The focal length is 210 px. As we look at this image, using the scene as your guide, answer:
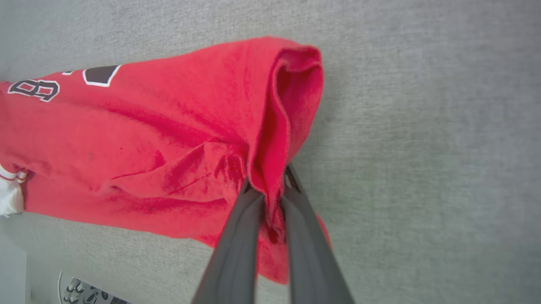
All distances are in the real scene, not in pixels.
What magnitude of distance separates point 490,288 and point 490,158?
6.1cm

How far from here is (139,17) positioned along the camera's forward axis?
0.521 feet

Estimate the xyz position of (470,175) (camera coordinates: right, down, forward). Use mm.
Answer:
(93, 13, 91)

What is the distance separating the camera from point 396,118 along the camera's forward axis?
10.1cm

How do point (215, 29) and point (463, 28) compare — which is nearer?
point (463, 28)

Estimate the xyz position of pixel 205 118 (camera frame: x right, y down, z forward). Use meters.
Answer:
(-0.040, -0.019, 0.128)

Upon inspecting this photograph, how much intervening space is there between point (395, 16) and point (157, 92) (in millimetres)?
147

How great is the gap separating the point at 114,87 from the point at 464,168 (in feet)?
0.716

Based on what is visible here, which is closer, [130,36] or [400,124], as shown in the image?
[400,124]

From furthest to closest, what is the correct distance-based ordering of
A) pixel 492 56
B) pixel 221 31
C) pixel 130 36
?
pixel 130 36 > pixel 221 31 > pixel 492 56

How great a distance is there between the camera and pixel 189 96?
0.417 feet

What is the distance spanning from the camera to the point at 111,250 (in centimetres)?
17.1

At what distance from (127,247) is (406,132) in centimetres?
21.4

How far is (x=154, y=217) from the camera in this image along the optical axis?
0.489 feet

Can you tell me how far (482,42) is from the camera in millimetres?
90

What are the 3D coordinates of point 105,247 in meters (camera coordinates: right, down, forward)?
(-0.144, 0.088, 0.174)

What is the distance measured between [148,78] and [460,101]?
17.9 cm

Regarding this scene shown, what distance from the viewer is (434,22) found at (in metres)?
0.097

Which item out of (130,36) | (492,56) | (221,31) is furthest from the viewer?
(130,36)

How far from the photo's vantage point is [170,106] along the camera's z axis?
13.4 cm

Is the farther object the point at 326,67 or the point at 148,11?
the point at 148,11

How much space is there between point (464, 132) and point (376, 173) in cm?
4.3

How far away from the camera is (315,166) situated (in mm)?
113
